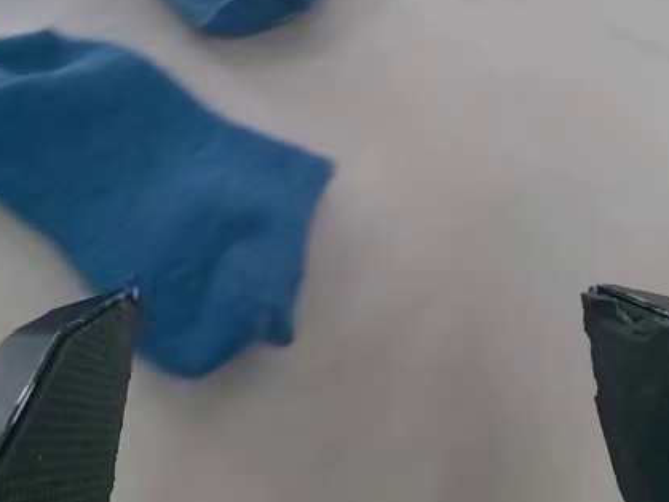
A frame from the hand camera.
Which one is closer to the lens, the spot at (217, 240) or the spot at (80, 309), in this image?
the spot at (80, 309)
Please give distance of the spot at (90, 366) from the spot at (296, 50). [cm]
20.8 centimeters
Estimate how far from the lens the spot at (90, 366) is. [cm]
7.9 centimeters
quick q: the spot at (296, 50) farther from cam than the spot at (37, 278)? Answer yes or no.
yes
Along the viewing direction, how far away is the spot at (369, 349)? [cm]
18.1 centimeters
